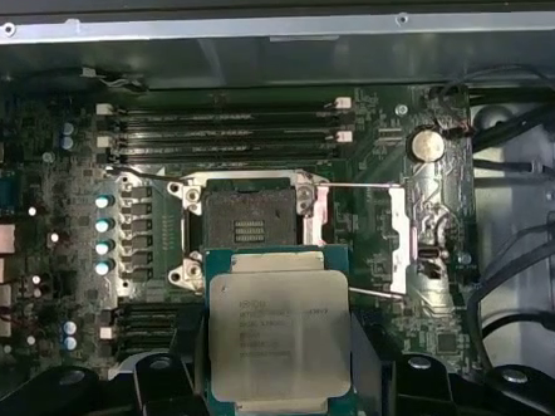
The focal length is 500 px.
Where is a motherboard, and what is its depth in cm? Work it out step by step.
Position in the image: (119, 186)
Edges: (13, 234), (474, 227)
Span in pixels = √((474 − 13)² + (234 − 227)²) = 461 px
Actual span ≈ 28.1 cm
Distance from the camera = focal length × actual span / span in pixels = 500 × 28.1 / 461 = 30.5 cm
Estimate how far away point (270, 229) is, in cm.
31.2
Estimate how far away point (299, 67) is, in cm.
27.5
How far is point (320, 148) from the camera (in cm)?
31.6
